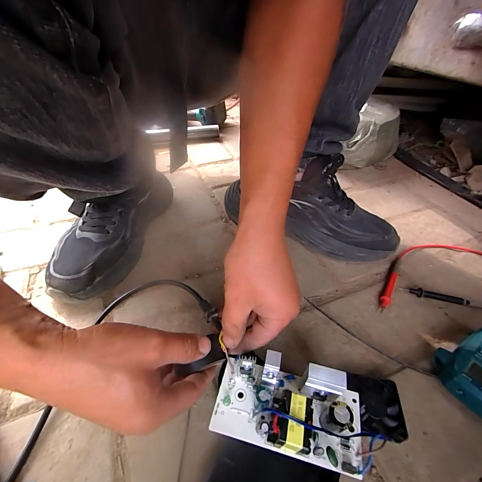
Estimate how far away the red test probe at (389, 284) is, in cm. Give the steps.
Opposite edges: (396, 258), (382, 310)
Physical span ≈ 7.5 cm
Span in pixels = sqrt((396 - 382)^2 + (310 - 258)^2) = 54 px
Focal length ≈ 260 px
Distance = focal length * physical span / span in pixels = 260 * 7.5 / 54 = 36.1 cm
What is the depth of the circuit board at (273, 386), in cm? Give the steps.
Opposite edges: (213, 408), (372, 460)
Physical span ≈ 13.6 cm
Span in pixels = sqrt((372 - 213)^2 + (460 - 408)^2) = 167 px
Distance = focal length * physical span / span in pixels = 260 * 13.6 / 167 = 21.2 cm
